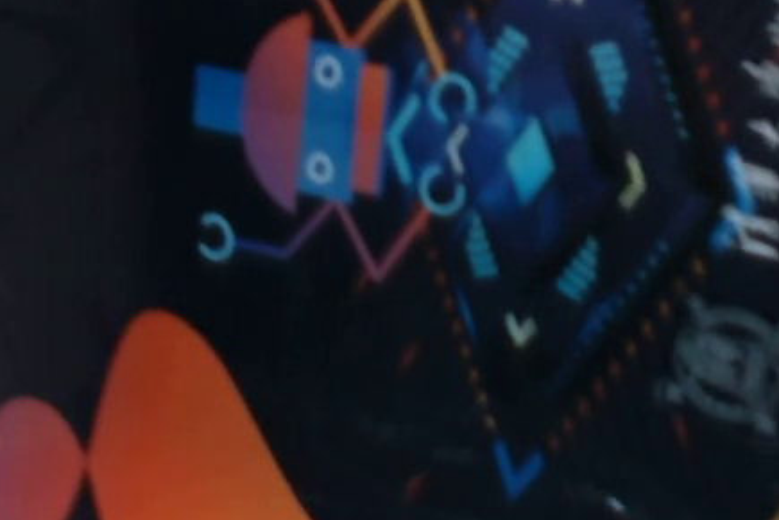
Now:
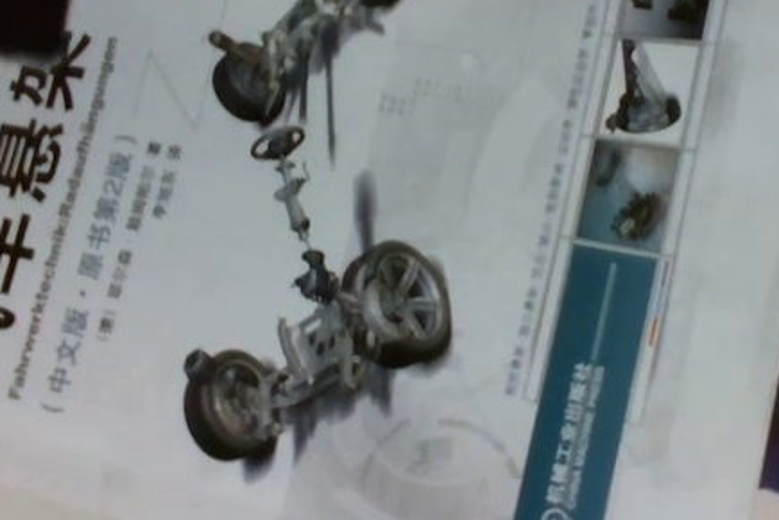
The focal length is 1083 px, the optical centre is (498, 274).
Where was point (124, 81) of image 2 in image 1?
out of view
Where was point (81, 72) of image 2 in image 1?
out of view
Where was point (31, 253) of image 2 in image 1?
out of view
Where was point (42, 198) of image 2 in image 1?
out of view
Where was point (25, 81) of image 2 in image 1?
out of view
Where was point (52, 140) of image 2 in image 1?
out of view
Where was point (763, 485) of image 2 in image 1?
out of view
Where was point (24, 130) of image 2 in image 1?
out of view
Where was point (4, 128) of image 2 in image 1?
out of view
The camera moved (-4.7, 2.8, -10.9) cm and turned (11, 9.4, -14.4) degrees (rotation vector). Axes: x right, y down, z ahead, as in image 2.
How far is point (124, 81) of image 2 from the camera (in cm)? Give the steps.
Match in image 1: out of view, so can't triangulate
Depth ≈ 29.9 cm
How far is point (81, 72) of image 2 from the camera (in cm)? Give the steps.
Match in image 1: out of view, so can't triangulate
Depth ≈ 30.3 cm
